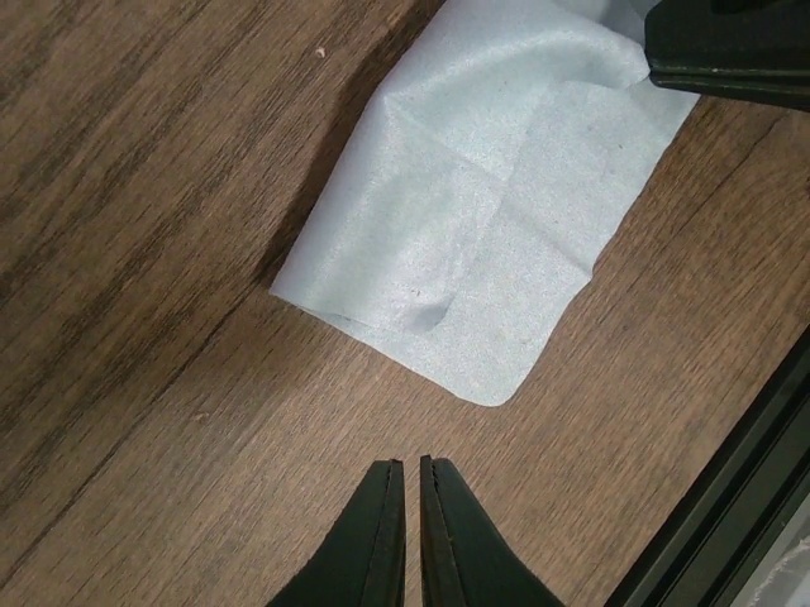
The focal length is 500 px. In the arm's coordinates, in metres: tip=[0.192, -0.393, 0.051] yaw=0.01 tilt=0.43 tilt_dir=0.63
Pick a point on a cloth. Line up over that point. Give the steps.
Cloth: at (499, 157)
Going straight down, the gripper lands at: (357, 407)
Offset right in the image ≈ 0.040 m
Offset up in the image ≈ 0.066 m
Image right, in the arm's axes = (cos(yaw), sin(yaw)) = (cos(0.01), sin(0.01)) = (1.000, 0.010)
Image up, in the arm's axes = (-sin(yaw), cos(yaw)) = (-0.010, 1.000)
Move = offset right * image right + offset up * image up = 0.040 * (1.000, 0.010) + 0.066 * (-0.010, 1.000) = (0.039, 0.066) m
New position = tip + move = (0.192, -0.393) + (0.039, 0.066) = (0.231, -0.327) m
Distance to move = sqrt(0.039^2 + 0.066^2) = 0.077 m
Already lined up (within 0.02 m)? 0.077 >= 0.02, so no
